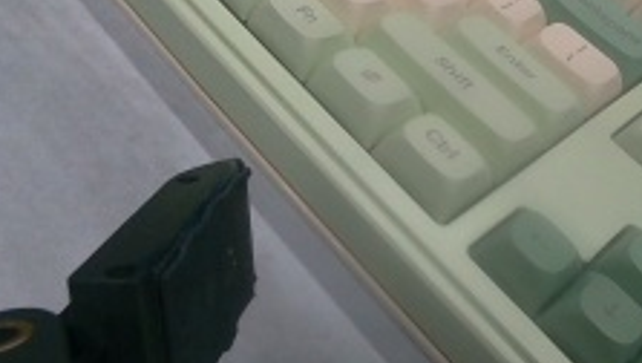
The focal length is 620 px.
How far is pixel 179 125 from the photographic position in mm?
158

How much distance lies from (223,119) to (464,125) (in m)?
0.059

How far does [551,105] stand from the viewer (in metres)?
0.144

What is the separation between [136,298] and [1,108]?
0.343ft

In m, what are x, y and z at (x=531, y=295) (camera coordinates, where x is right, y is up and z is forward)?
(0.041, -0.022, 0.118)

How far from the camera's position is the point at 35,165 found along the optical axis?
0.470 feet

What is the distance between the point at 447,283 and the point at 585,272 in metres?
0.030

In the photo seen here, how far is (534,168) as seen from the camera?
0.141m

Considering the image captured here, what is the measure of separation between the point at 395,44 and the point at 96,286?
0.330 feet

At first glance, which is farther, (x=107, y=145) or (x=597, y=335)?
(x=107, y=145)

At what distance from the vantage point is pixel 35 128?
149mm

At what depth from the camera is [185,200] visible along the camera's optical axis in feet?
0.274

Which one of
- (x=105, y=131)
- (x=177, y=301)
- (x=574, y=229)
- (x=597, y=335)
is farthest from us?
(x=105, y=131)

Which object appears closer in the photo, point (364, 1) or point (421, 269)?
point (421, 269)

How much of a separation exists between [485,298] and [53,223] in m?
0.089

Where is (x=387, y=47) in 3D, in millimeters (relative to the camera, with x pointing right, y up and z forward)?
(16, 32, 149)

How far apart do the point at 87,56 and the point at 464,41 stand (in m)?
0.095

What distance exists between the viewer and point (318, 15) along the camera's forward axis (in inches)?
5.90

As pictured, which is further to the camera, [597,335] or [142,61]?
[142,61]

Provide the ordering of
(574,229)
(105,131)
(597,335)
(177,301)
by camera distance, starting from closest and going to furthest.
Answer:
(177,301), (597,335), (574,229), (105,131)

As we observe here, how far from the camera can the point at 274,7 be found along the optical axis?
0.148 meters

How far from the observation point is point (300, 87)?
144mm

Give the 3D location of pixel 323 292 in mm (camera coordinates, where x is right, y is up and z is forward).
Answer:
(1, -24, 138)
